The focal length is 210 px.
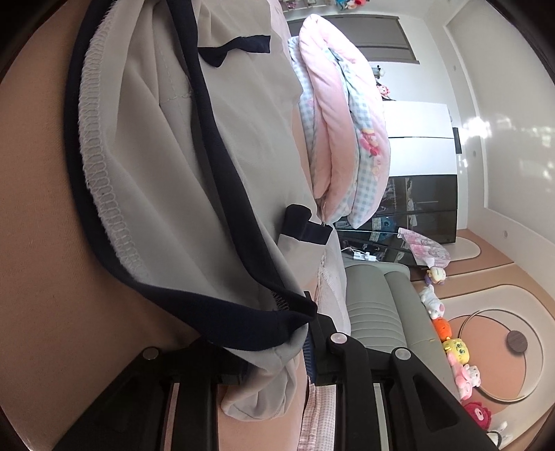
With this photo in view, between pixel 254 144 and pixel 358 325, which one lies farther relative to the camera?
pixel 358 325

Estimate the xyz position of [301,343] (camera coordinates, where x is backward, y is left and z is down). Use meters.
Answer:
(-0.077, -0.010, 0.040)

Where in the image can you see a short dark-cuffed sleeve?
[305, 226]

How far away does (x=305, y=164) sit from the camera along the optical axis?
65.7 cm

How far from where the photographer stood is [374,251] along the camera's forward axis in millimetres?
2215

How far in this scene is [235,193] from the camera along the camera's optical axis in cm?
7.2

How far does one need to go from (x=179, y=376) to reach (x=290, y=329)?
0.044 meters

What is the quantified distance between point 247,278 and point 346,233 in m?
2.201

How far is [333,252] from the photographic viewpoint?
94.9cm

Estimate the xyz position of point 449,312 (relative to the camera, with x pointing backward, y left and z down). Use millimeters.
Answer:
(-1029, -1157, 473)

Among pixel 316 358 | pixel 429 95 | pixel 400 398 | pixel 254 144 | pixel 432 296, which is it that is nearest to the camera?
pixel 400 398

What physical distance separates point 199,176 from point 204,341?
0.200ft

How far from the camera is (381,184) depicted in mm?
753

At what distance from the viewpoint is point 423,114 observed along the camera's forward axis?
1.487m

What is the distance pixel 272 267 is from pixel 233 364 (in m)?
0.040

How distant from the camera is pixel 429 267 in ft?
4.539

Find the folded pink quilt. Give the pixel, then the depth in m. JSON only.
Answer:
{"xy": [340, 115], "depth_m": 0.637}

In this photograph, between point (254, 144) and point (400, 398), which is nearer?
point (400, 398)

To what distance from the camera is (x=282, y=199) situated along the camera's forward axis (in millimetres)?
121
